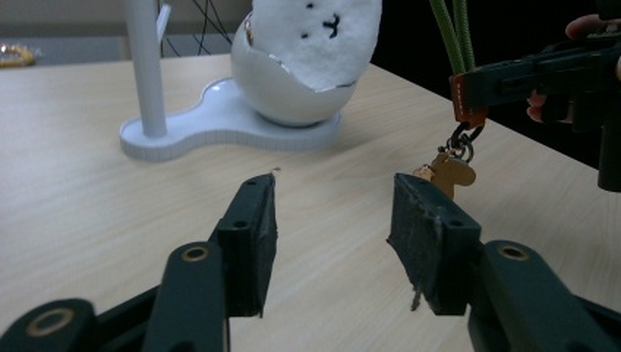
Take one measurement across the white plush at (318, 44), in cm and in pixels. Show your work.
Actual span ≈ 12.2 cm
Edge pixels: (252, 44), (375, 44)
Span in pixels = 375 - 252 = 123 px
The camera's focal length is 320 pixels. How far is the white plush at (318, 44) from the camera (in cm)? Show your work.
Depth = focal length × actual span / span in pixels = 320 × 12.2 / 123 = 31.7 cm
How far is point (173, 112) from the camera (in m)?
0.349
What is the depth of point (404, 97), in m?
0.522
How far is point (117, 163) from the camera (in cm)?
26.4
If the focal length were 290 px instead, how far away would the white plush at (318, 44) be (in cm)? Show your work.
Depth = focal length × actual span / span in pixels = 290 × 12.2 / 123 = 28.8 cm
